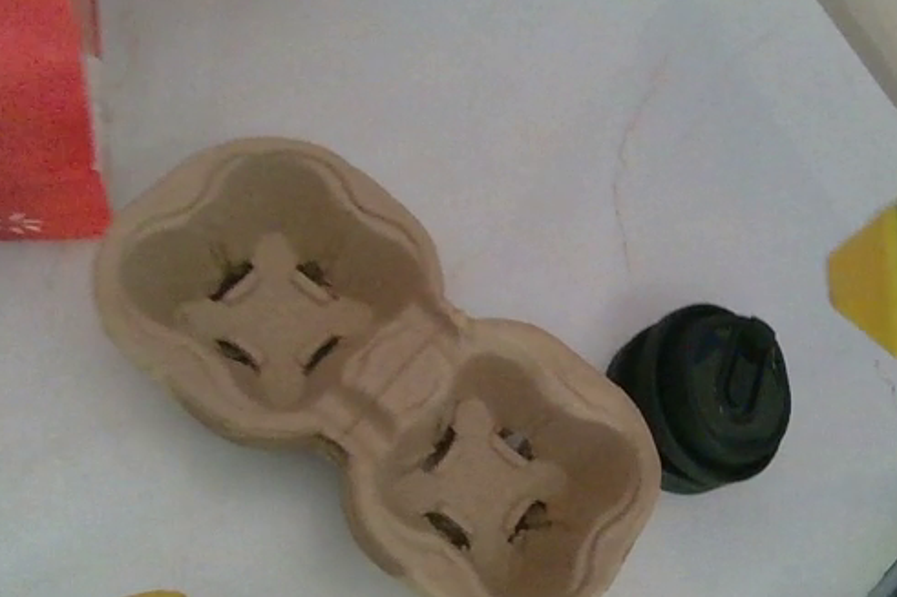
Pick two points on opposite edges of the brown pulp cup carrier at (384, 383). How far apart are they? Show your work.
Actual span ~ 21.2 cm
Opposite edges: (154, 188), (612, 576)
Span in pixels = sqrt((612 - 154)**2 + (576 - 188)**2) = 600 px
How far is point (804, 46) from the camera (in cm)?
54.2
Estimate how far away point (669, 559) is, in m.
0.351
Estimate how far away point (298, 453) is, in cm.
29.8
